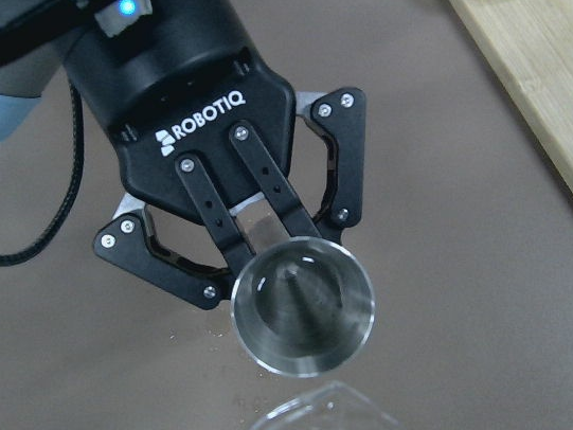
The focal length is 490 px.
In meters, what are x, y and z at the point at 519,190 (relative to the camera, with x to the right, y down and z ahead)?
(0.180, -0.019, 0.384)

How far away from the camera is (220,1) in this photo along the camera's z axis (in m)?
0.171

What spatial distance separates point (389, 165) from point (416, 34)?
0.126m

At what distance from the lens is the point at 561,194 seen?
0.380 m

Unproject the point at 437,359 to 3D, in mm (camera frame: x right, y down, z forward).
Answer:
(109, 105, 355)

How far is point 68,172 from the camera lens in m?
0.430

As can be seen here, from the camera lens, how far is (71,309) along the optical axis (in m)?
0.392

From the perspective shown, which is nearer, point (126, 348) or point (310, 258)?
point (310, 258)

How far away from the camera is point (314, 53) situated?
17.29 inches

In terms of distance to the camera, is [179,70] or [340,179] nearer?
[179,70]

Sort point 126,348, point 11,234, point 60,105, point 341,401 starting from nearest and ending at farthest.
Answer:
1. point 341,401
2. point 126,348
3. point 11,234
4. point 60,105

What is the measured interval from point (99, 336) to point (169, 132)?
263 millimetres

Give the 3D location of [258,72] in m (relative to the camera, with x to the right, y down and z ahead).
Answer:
(-0.010, -0.052, 0.179)

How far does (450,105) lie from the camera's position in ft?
1.348

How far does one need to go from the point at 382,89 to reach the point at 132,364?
11.96 inches

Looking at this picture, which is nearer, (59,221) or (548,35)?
(59,221)

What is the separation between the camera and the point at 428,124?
0.408m

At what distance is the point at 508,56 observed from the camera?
39.9 cm

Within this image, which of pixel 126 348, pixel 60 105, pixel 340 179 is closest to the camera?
pixel 340 179

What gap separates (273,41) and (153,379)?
0.307 metres

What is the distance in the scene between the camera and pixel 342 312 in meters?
0.162

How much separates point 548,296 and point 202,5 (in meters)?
0.320

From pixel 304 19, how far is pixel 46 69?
302 millimetres
